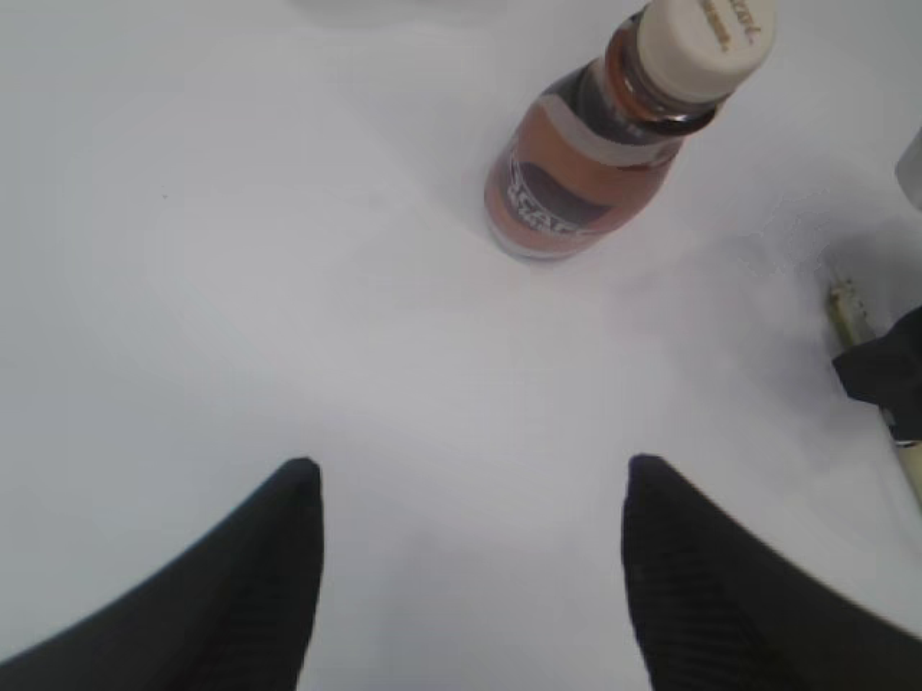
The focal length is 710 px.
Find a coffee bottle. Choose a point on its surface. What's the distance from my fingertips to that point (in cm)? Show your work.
Where the fingertips would meet: pixel (475, 509), depth ≈ 12.0 cm
Coffee bottle: pixel (614, 138), depth ≈ 21.3 cm
Ahead = object depth - fingertip depth = 21.3 - 12.0 = 9.3 cm
Right of the fingertips ≈ 4.4 cm
Down from the fingertips ≈ -8.7 cm
Distance = √(ahead² + right² + down²) = √(9.3² + 4.4² + (-8.7)²) = 13.5 cm
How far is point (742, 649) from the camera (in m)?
0.07
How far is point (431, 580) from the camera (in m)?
0.30
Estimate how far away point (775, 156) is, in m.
0.35
